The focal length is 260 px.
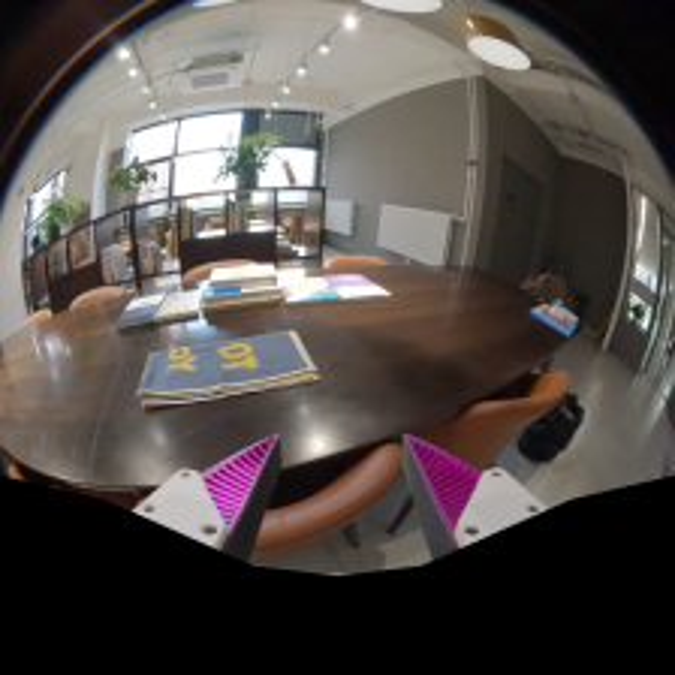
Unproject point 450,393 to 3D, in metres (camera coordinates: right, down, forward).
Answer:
(0.230, 0.116, 0.499)

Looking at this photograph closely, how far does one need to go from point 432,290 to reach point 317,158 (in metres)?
5.91

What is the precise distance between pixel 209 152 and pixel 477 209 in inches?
220.12

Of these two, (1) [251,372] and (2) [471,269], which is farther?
(2) [471,269]

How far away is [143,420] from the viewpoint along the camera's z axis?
0.36 m

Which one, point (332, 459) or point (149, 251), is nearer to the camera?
point (332, 459)

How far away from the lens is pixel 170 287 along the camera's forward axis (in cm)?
94.8

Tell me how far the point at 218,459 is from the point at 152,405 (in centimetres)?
19.1

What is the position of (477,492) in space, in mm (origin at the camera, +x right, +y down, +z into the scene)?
(56, 63, 81)

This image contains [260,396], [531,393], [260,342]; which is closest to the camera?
[260,396]

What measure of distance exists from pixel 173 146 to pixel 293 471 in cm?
673.9

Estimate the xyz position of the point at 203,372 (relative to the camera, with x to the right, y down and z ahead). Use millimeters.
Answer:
(-269, 71, 477)

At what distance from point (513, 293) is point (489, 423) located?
1.09 meters

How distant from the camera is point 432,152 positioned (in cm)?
252.9

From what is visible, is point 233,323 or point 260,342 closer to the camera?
point 260,342

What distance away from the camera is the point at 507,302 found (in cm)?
106.4

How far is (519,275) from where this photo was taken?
301.4 cm

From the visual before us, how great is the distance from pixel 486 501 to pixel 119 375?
67.8cm

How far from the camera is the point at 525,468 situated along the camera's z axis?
1.02m

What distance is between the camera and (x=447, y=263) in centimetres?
282.7

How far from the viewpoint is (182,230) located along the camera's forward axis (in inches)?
60.36

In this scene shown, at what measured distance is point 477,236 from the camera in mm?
2358

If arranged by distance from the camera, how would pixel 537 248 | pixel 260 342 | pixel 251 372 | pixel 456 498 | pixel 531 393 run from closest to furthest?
pixel 456 498 < pixel 251 372 < pixel 260 342 < pixel 531 393 < pixel 537 248
